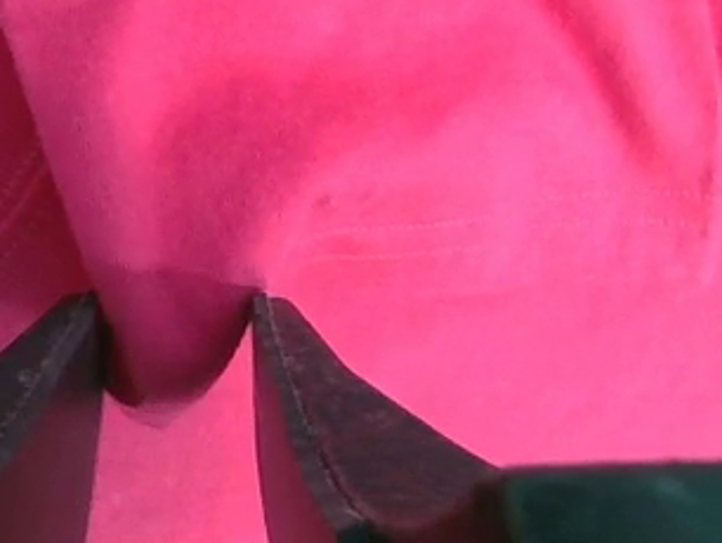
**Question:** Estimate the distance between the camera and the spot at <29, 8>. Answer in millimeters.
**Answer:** The spot at <29, 8> is at a depth of 129 millimetres.

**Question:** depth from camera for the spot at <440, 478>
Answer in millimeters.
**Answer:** Relative to the camera, the spot at <440, 478> sits at a depth of 80 millimetres.

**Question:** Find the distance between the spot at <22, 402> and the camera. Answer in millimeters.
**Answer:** The spot at <22, 402> is at a depth of 98 millimetres.

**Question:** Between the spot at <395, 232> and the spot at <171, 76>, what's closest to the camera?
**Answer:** In this photo, of the spot at <395, 232> and the spot at <171, 76>, the one closer to the camera is the spot at <171, 76>.

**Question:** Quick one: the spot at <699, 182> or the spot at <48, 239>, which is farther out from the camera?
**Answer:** Ranking the spot at <48, 239> and the spot at <699, 182> by depth, the farther comes out as the spot at <699, 182>.

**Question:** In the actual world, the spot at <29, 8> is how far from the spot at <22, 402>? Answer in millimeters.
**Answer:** Measured point to point, the spot at <29, 8> and the spot at <22, 402> are 63 millimetres apart.

